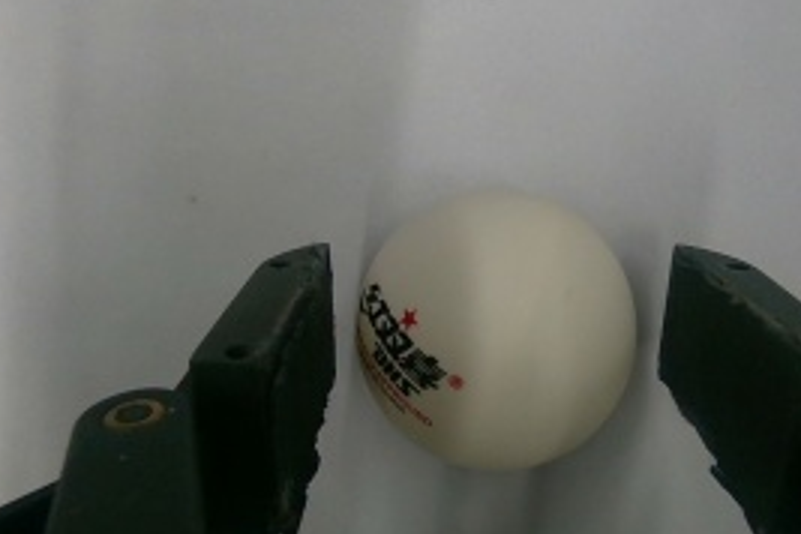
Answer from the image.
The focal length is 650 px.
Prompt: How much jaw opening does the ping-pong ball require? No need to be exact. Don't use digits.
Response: thirty-two millimetres

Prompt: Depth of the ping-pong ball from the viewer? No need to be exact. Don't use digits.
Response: sixty-seven millimetres

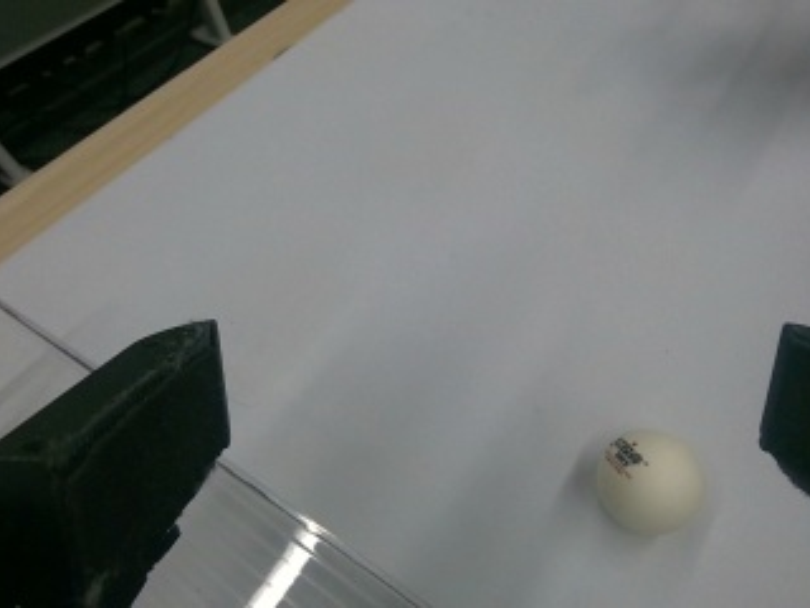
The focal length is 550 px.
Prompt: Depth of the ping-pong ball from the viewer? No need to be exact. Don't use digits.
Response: one hundred ninety-nine millimetres

